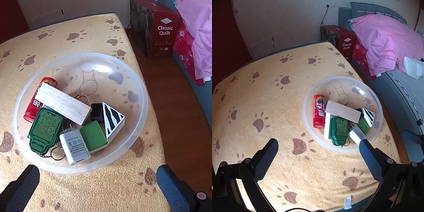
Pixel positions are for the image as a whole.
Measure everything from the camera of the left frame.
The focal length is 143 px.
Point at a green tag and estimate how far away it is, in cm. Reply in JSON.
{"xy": [44, 130], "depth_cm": 19.2}
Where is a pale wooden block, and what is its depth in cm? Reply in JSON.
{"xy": [63, 106], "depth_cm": 20.2}
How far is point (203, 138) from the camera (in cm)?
84.7
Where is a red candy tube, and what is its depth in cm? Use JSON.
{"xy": [35, 102], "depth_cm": 23.0}
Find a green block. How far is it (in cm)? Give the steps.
Pixel: (94, 136)
Opposite edges: (87, 123), (100, 149)
Size in pixels = √((100 − 87)² + (149 − 123)²) = 29 px
Real size ≈ 4.2 cm
Distance = focal length × real size / size in pixels = 143 × 4.2 / 29 = 20.7 cm
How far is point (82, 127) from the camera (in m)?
0.21
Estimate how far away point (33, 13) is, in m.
1.15
